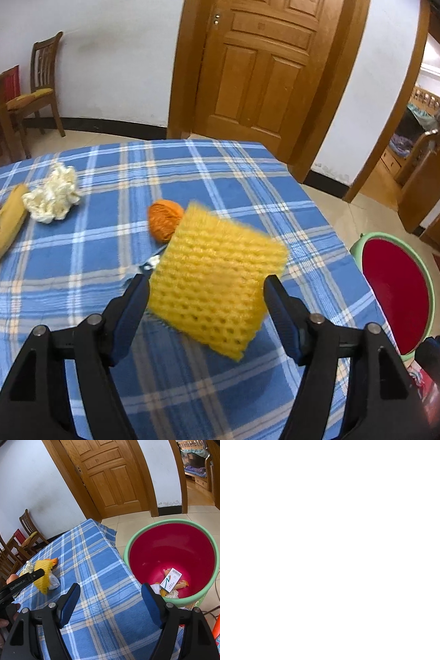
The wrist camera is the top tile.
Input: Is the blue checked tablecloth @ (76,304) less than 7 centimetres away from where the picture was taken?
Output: No.
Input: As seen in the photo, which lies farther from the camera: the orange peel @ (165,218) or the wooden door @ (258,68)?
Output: The wooden door.
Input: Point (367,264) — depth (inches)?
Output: Around 13.7 inches.
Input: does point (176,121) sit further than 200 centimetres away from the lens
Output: No.
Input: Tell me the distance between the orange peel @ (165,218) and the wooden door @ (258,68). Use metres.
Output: Around 1.368 metres.
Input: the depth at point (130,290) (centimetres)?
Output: Around 9.0 centimetres.
